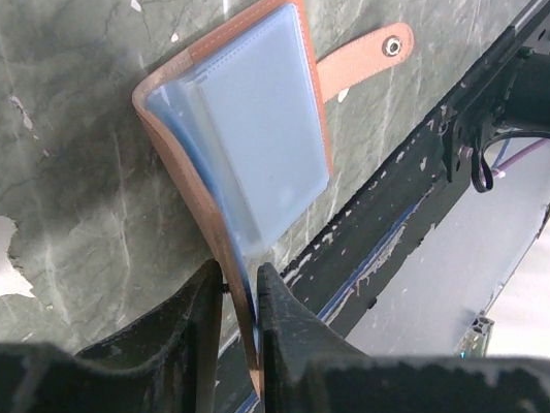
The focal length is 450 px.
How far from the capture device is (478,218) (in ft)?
1.673

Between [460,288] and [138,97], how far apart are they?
0.535 metres

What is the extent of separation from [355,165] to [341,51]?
0.248 feet

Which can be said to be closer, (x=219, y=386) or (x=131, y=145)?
(x=131, y=145)

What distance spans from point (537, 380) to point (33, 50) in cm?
13.8

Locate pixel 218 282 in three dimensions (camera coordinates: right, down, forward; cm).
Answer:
(-1.7, 2.2, 13.1)

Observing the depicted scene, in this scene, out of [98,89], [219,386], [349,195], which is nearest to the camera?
[98,89]

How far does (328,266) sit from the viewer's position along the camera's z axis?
296mm

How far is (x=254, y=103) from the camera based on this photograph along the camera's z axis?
0.180m

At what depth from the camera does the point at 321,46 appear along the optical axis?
21.2 centimetres

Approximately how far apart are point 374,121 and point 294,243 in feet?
0.288

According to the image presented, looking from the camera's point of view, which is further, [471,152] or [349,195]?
[471,152]

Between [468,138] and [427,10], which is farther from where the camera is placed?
[468,138]

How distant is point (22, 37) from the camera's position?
120 mm

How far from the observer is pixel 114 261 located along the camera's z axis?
0.170 m

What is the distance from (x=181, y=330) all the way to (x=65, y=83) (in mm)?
90

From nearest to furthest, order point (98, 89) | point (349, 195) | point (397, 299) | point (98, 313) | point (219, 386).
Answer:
point (98, 89)
point (98, 313)
point (219, 386)
point (349, 195)
point (397, 299)

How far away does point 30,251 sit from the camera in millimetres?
143

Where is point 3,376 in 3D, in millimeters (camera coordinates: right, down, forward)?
(-20, 13, 32)

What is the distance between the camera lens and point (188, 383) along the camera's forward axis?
0.255ft

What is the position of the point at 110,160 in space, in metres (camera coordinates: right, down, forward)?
(-0.057, -0.016, 0.153)

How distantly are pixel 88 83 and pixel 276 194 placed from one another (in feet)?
0.321

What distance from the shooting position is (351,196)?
294 millimetres
